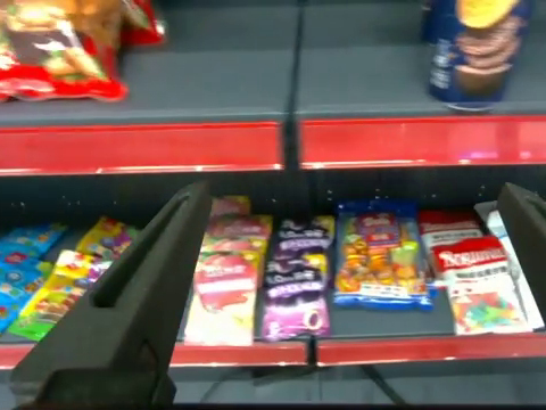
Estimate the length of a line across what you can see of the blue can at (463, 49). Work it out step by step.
True size ≈ 6.0 cm
Edge pixels: (435, 44), (514, 58)
Apparent size = sqrt((514 - 435)^2 + (58 - 44)^2) = 80 px
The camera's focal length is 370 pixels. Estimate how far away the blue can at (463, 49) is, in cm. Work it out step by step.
Distance from the camera = focal length * true size / apparent size = 370 * 6.0 / 80 = 27.8 cm
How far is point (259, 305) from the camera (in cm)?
64.8
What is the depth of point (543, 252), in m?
0.097
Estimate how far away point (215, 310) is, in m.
0.638
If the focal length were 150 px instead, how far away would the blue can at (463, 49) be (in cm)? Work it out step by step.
Distance from the camera = focal length * true size / apparent size = 150 * 6.0 / 80 = 11.2 cm
